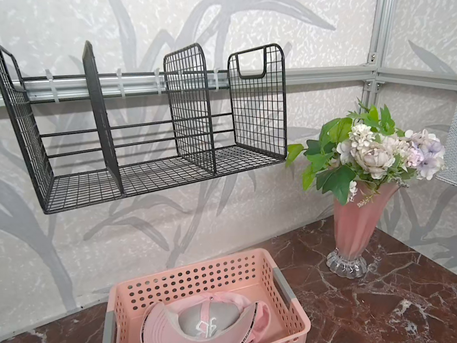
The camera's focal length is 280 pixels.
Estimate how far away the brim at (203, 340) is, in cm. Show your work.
True span ≈ 14.1 cm
Edges: (141, 340), (246, 340)
Span in pixels = 246 - 141 = 105 px
Depth = focal length × true span / span in pixels = 280 × 14.1 / 105 = 37.6 cm
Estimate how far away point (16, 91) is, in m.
0.355
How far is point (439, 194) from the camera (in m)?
0.723
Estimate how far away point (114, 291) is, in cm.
48.9
